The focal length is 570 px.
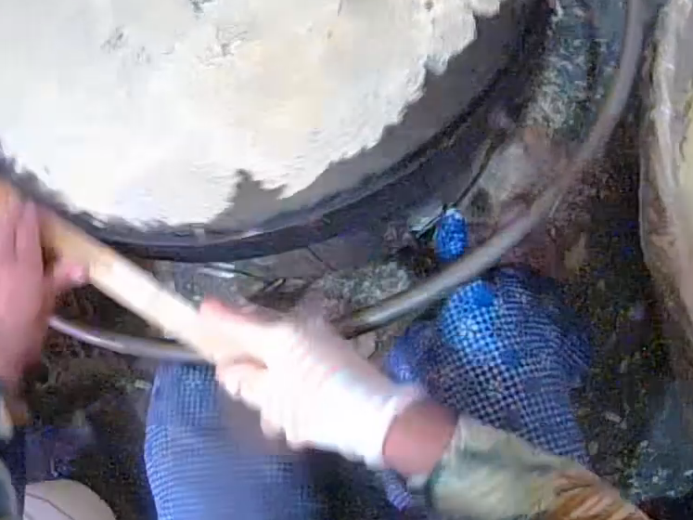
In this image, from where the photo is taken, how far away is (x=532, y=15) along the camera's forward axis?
1.398 feet

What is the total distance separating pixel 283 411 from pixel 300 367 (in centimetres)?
3.5

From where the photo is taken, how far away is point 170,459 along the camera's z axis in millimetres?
508

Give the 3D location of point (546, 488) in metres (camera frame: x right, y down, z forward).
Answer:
(0.121, 0.130, 0.302)

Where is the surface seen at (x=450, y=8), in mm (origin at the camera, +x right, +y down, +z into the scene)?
(88, -205, 430)

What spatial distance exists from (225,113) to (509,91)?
0.747 ft

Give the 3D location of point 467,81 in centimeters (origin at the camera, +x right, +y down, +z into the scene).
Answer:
(9.6, -13.9, 42.5)

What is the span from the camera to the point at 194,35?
1.512 ft

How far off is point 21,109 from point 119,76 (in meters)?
0.118

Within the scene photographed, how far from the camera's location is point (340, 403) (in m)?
0.331

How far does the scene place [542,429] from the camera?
40.1cm

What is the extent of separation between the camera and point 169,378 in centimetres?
54.7

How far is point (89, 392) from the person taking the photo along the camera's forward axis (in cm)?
77.6

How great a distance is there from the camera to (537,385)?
16.47 inches

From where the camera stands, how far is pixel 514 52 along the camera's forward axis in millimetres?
426
